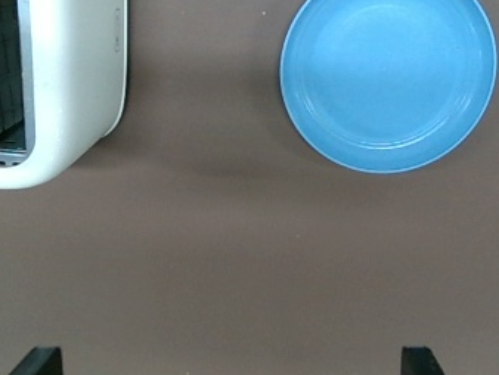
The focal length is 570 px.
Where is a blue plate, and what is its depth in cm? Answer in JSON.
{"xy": [390, 64], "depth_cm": 54.2}
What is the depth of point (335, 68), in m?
0.54
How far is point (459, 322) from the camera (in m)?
0.63
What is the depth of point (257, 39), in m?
0.54
